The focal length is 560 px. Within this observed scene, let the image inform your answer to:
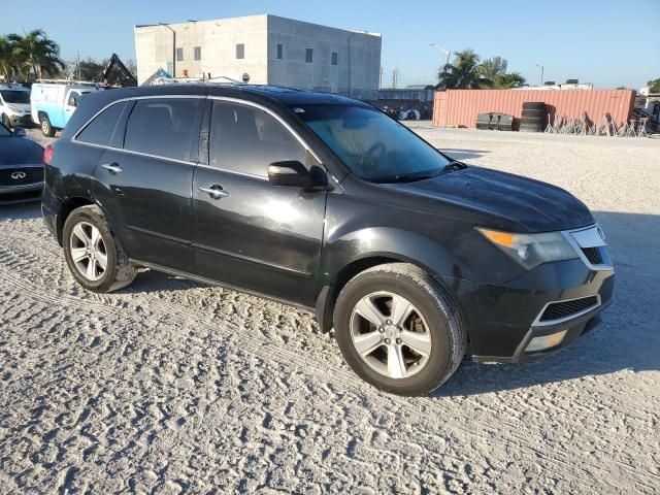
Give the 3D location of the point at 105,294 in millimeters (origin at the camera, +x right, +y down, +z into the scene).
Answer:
(-1934, 405, 4805)

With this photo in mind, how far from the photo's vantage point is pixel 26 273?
17.2 feet

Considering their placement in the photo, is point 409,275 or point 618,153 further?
point 618,153

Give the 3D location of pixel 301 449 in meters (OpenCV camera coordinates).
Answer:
(-0.14, 1.01, 2.79)

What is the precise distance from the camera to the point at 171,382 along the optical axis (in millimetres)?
3383

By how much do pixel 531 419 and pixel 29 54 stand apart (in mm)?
57652

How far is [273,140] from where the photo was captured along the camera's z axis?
12.5 feet

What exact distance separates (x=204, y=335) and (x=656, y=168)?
13811mm

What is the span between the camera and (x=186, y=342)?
391 cm

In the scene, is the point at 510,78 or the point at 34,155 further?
the point at 510,78

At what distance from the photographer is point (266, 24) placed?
5519 cm

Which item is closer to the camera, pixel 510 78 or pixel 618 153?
pixel 618 153

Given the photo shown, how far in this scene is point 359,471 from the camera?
2639 mm

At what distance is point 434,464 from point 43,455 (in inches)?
74.3

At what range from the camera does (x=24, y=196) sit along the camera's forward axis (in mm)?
8148

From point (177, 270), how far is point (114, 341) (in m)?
0.70

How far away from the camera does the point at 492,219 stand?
311cm

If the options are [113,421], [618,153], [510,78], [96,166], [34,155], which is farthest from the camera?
[510,78]

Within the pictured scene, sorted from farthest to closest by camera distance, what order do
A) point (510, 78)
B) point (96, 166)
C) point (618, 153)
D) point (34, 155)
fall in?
point (510, 78) → point (618, 153) → point (34, 155) → point (96, 166)

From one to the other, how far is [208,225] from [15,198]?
18.2 feet

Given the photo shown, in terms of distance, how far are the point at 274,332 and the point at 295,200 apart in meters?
1.09

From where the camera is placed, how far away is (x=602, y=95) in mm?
31766

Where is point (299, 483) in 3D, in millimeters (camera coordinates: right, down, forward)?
(-139, 1079, 2551)
